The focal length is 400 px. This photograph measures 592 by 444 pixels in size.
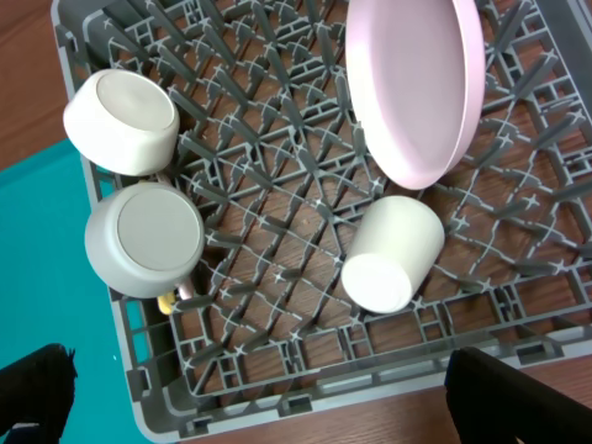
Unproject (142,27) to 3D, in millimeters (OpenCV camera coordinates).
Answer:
(-198, -250, 495)

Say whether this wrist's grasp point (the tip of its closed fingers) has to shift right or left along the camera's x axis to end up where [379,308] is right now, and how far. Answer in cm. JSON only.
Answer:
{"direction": "right", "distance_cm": 7.5}

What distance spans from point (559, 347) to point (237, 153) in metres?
0.345

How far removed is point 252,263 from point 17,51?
487 mm

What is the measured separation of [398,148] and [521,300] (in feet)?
0.607

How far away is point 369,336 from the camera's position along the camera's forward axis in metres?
0.413

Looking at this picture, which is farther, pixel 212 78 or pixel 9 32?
pixel 9 32

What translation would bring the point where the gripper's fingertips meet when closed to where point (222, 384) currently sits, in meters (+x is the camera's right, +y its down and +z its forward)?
(-0.072, 0.143, 0.339)

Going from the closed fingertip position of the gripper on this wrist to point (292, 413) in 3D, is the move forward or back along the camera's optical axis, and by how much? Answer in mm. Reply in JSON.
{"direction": "forward", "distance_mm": 238}

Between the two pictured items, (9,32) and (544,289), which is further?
(9,32)

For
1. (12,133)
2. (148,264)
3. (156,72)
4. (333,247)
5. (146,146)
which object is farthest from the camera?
(12,133)

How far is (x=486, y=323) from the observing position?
0.397m

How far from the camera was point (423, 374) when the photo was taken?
322 millimetres

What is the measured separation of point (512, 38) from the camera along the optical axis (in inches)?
15.34

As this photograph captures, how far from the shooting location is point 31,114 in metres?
0.538

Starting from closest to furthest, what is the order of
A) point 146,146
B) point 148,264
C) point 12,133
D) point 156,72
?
point 148,264 < point 146,146 < point 156,72 < point 12,133

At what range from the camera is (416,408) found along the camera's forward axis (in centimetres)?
40.7

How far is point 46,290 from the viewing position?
19.63 inches

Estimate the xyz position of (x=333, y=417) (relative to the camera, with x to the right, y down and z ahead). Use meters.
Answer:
(0.038, 0.203, 0.421)

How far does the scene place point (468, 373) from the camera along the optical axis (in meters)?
0.090

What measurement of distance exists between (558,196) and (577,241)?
1.79 inches

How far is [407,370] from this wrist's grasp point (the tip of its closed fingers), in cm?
28.6

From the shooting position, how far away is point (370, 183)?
40.9 cm

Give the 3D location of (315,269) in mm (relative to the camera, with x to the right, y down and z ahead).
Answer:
(19, 51, 434)

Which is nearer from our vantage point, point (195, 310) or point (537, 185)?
point (537, 185)

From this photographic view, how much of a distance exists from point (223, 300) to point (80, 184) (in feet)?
0.832
